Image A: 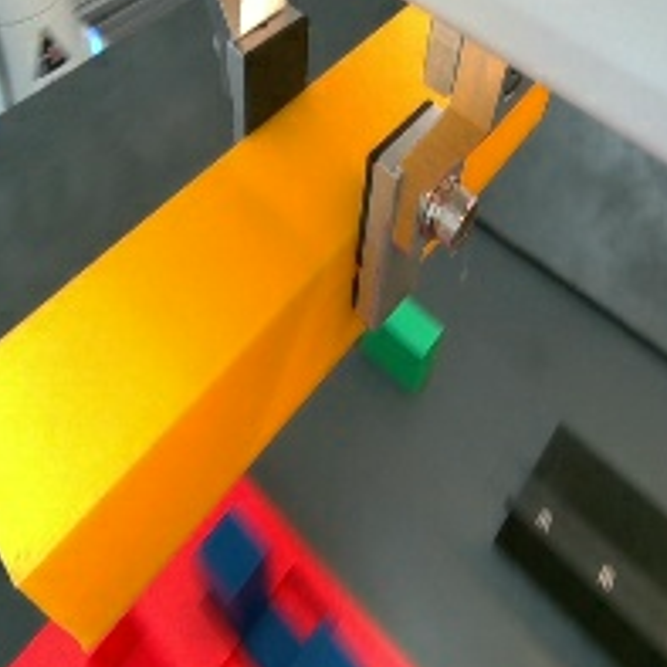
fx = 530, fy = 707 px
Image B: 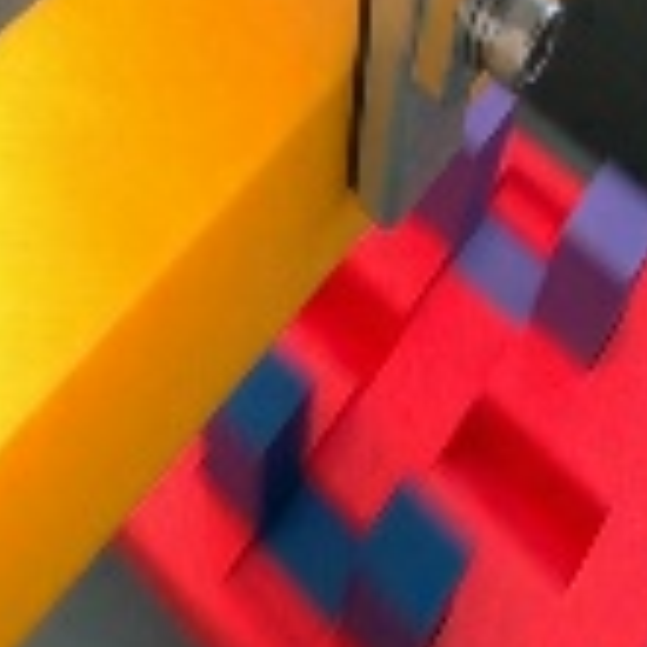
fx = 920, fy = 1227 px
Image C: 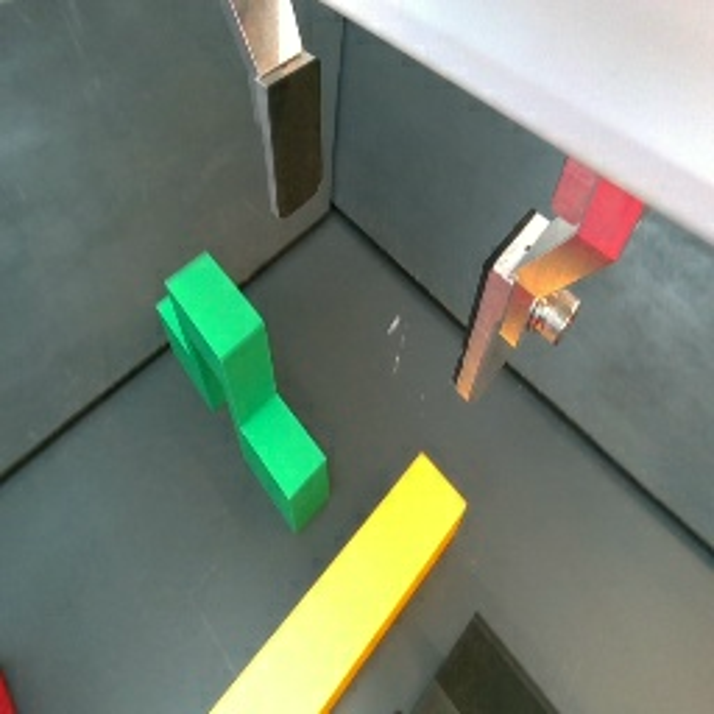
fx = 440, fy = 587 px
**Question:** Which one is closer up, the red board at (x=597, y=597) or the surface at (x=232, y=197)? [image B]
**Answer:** the surface at (x=232, y=197)

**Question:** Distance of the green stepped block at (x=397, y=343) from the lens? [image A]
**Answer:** approximately 0.464 m

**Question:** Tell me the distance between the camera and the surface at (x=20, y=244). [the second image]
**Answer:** approximately 0.110 m

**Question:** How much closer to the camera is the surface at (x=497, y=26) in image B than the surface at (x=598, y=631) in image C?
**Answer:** 0.151 m

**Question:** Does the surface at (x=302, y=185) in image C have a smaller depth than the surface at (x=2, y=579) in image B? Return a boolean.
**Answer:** false

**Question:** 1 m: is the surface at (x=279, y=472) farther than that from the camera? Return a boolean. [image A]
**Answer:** false

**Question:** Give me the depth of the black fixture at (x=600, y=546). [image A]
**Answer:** approximately 0.421 m

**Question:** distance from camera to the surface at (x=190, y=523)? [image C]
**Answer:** approximately 0.297 m

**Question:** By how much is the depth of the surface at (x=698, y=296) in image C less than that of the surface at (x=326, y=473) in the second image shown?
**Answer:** 0.107 m

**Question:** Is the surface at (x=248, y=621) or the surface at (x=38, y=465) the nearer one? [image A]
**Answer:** the surface at (x=38, y=465)

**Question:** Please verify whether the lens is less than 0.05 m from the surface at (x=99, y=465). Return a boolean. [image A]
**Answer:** false

